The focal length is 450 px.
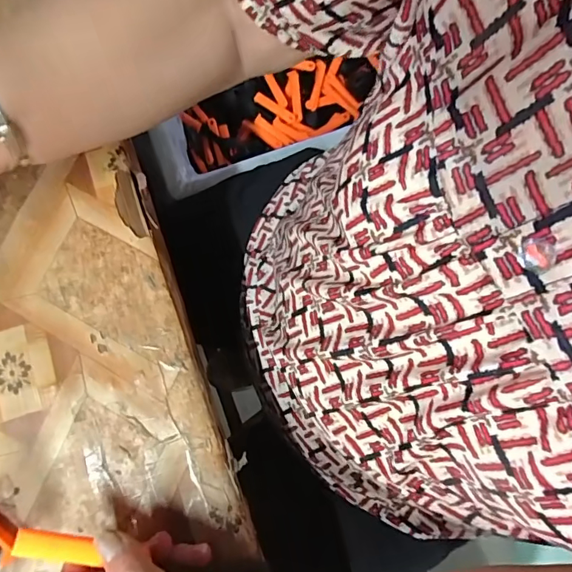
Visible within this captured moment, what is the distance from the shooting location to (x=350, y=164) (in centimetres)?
26.6

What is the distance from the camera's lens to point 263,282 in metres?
0.418

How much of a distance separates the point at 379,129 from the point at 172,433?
0.734 feet

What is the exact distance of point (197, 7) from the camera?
0.275 metres

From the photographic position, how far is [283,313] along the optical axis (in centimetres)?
34.8

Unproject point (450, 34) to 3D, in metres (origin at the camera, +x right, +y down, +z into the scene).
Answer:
(0.067, -0.103, 0.206)

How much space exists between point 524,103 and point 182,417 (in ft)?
0.820

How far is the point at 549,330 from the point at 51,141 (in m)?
0.275

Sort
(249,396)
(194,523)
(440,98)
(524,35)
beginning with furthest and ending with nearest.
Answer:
1. (249,396)
2. (194,523)
3. (440,98)
4. (524,35)

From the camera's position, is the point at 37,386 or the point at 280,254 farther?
the point at 280,254

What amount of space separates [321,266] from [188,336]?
0.106 meters

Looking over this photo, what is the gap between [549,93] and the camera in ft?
0.573

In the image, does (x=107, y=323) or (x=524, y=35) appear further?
(x=107, y=323)

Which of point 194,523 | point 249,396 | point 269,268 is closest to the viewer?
point 194,523

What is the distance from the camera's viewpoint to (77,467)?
28.5 centimetres

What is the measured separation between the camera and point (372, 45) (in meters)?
0.303

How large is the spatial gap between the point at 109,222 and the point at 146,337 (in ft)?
0.304

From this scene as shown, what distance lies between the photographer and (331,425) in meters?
0.317

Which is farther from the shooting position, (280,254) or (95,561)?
(280,254)

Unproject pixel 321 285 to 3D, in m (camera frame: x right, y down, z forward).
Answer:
(0.021, 0.001, 0.296)

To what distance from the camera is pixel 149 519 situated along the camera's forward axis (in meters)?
0.279

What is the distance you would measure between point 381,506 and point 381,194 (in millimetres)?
290

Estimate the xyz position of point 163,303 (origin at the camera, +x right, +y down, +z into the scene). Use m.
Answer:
(-0.090, 0.014, 0.318)
